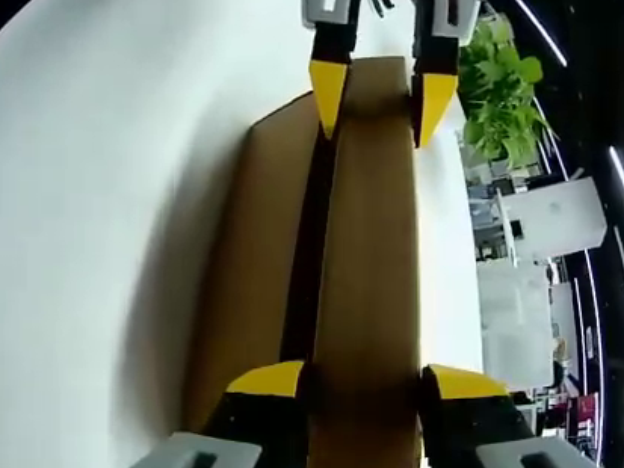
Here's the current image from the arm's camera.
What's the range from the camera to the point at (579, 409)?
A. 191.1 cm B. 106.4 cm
A
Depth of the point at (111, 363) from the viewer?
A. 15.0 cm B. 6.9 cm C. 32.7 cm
A
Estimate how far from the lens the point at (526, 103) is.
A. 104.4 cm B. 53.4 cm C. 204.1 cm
B
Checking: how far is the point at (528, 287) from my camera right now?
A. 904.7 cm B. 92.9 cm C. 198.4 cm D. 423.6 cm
B
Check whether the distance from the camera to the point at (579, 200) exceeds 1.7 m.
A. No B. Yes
B
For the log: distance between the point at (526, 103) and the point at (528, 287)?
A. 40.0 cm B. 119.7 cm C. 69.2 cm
C
